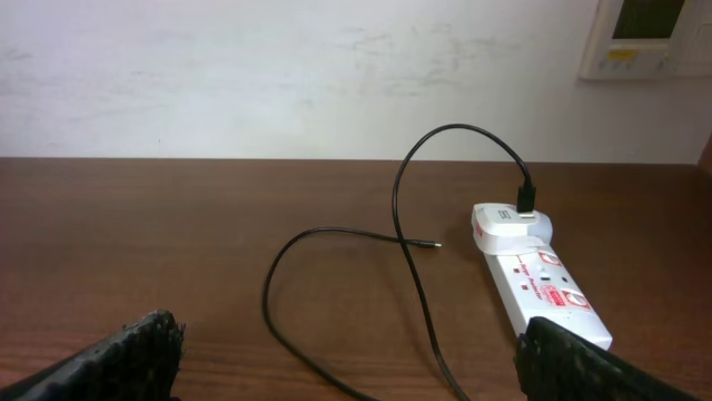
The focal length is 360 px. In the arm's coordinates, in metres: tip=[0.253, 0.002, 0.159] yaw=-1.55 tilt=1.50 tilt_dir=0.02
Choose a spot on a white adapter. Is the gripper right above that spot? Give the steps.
White adapter: pixel (540, 291)
Spot straight below the gripper: below the image
Error right in the image ≈ 0.161 m
Error up in the image ≈ 0.169 m
Image right, in the arm's axes = (cos(yaw), sin(yaw)) = (cos(-1.55), sin(-1.55)) = (0.021, -1.000)
Image up, in the arm's axes = (-sin(yaw), cos(yaw)) = (1.000, 0.021)
Move = error right × image right + error up × image up = 0.161 × (0.021, -1.000) + 0.169 × (1.000, 0.021) = (0.172, -0.157) m
Target = tip + move = (0.253, 0.002) + (0.172, -0.157) = (0.425, -0.155) m
Distance to move = √(0.172² + (-0.157)²) = 0.233 m
Lined up (within 0.02 m)? 0.233 ≥ 0.02, so no
